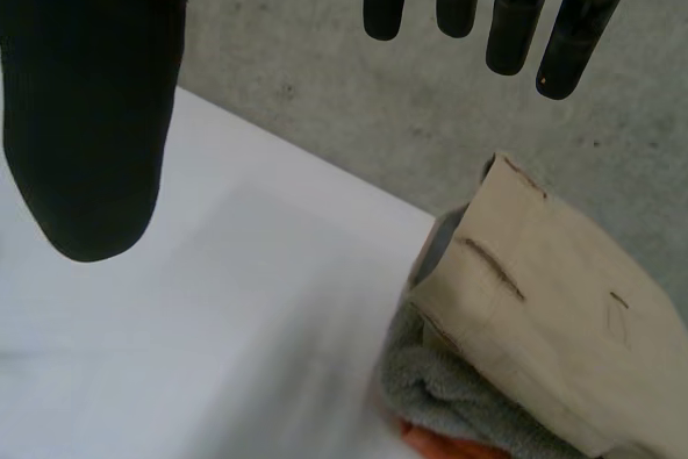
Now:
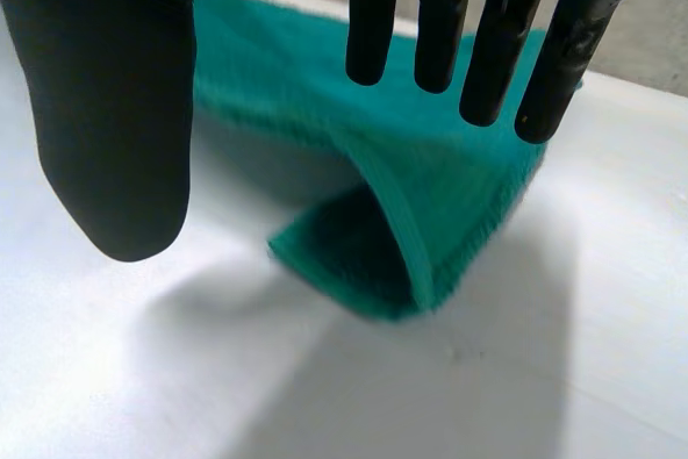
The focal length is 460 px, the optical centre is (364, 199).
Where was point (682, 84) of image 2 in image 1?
[394, 185]
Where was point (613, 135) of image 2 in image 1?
[289, 249]
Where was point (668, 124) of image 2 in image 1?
[347, 234]
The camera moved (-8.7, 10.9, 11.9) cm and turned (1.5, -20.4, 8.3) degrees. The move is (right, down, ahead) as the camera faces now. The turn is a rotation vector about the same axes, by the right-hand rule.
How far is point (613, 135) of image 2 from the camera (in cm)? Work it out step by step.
Match in image 1: (289, 249)
Lens distortion: small
Without the rotation = (289, 249) rotated by (-1.5, 20.4, -8.3) degrees = (463, 260)
Shift in x = 463 - 613 = -150 px
Pixels from centre = 463 - 364 = 99 px
Depth = (focal length * move right - pixels from centre * move ahead) / shift = (460 * (-8.7) - 99 * 11.9) / (-150) = (-4002 - 1178.1) / (-150) = -5180.1 / (-150) = 34.5 cm
